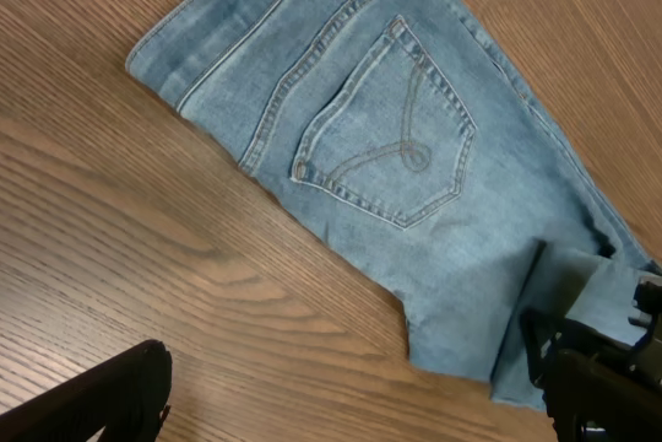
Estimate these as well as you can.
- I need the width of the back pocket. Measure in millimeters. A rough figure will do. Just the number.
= 136
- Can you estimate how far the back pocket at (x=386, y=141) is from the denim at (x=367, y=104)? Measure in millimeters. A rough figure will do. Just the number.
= 33
